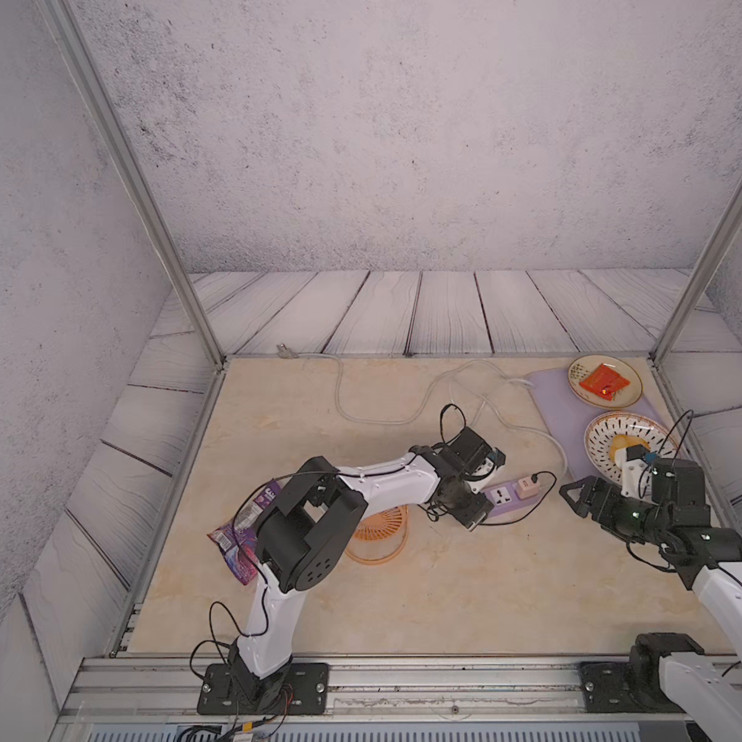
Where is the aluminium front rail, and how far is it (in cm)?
(365, 689), 75.7 cm
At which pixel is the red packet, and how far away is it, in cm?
(605, 380), 114.3 cm
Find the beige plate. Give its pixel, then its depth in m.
(625, 396), 1.126 m
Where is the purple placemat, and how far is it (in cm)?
(567, 417), 109.3 cm
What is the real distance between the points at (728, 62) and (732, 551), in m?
0.782
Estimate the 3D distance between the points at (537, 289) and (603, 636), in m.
0.733
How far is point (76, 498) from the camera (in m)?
0.748
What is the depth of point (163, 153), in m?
0.879
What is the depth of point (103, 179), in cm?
82.7
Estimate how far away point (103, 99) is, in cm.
79.1
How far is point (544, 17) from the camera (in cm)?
73.7
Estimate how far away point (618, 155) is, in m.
0.887
